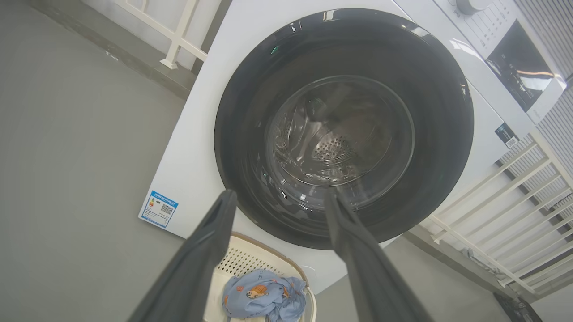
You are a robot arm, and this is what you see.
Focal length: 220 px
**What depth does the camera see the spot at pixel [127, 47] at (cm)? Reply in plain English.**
From where the picture was taken, the spot at pixel [127, 47] is about 103.0 cm away.

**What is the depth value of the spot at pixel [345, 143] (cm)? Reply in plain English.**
The range from the camera to the spot at pixel [345, 143] is 48.6 cm.

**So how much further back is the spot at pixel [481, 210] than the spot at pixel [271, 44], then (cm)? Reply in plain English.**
Along the depth axis, the spot at pixel [481, 210] lies beyond the spot at pixel [271, 44] by 106.8 cm.

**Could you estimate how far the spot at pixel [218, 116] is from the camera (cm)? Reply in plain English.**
Measured from the camera, the spot at pixel [218, 116] is 37.9 cm away.

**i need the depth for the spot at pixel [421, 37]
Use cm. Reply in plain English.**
The z-distance from the camera to the spot at pixel [421, 37] is 31.9 cm.

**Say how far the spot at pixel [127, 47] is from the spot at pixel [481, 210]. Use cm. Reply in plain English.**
In the real scene, the spot at pixel [127, 47] and the spot at pixel [481, 210] are separated by 222.3 cm, point to point.

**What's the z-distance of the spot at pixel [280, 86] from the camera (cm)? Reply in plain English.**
Looking through the camera, the spot at pixel [280, 86] is about 36.6 cm away.

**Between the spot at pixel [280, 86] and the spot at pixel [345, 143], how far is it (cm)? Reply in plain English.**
The spot at pixel [280, 86] lies at a distance from the spot at pixel [345, 143] of about 20.3 cm.

